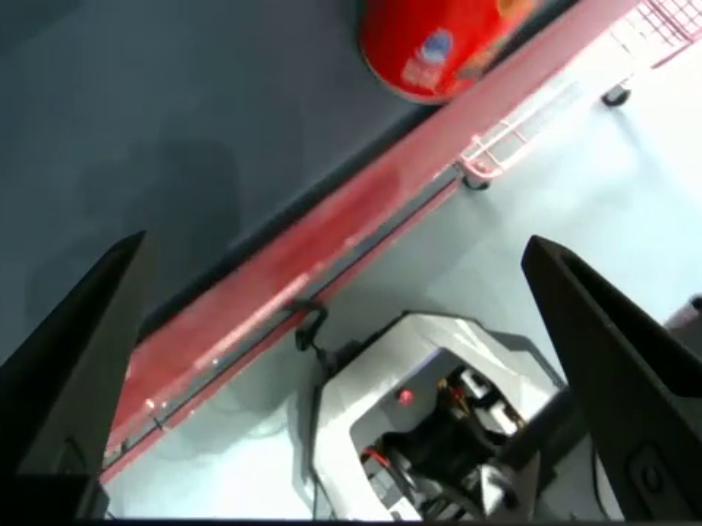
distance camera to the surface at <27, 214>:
19.4 centimeters
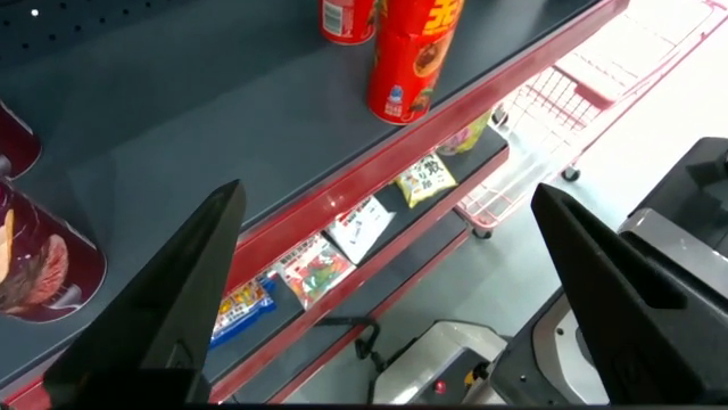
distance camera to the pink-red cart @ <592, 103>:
75.9 centimeters
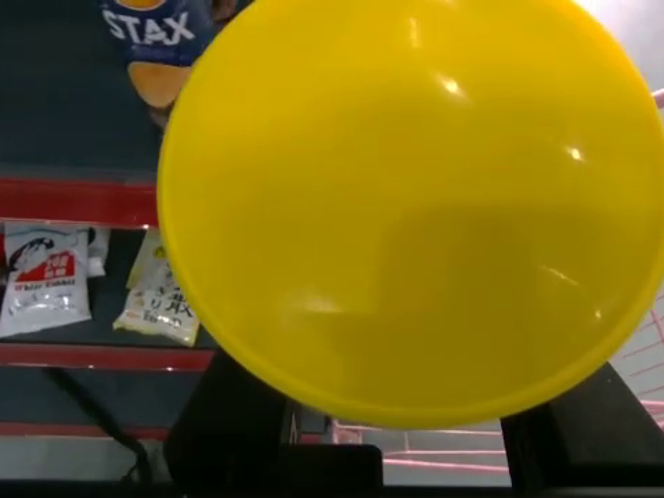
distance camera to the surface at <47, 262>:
76.4 centimeters
